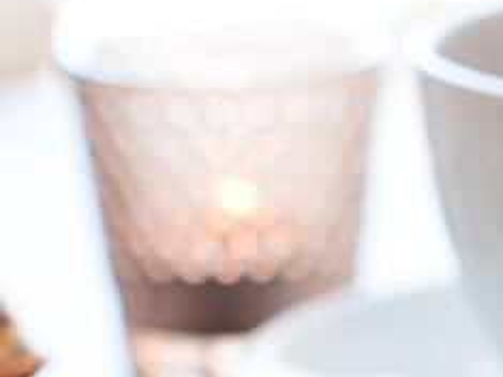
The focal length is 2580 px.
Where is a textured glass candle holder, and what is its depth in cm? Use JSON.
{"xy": [227, 170], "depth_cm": 55.0}
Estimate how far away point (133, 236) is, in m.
0.557
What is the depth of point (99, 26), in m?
0.582
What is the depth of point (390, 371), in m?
0.551
